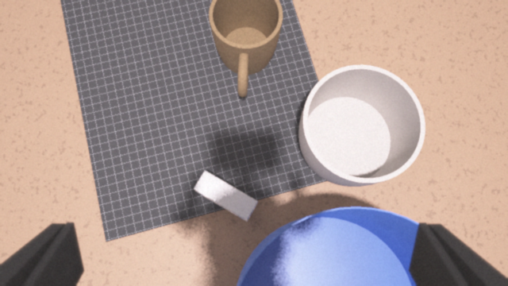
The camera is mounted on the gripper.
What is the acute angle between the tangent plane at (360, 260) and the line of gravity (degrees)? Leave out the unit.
90
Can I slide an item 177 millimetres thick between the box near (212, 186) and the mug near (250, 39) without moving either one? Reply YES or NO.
NO
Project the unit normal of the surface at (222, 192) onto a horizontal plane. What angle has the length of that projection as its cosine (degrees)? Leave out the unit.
90
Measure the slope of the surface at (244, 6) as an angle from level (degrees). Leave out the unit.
87
